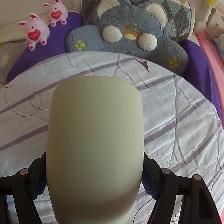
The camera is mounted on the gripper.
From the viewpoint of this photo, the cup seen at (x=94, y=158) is six centimetres away.
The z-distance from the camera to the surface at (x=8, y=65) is fifty-seven centimetres.
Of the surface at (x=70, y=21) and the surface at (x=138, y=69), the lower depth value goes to the surface at (x=138, y=69).
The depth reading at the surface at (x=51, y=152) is six centimetres.
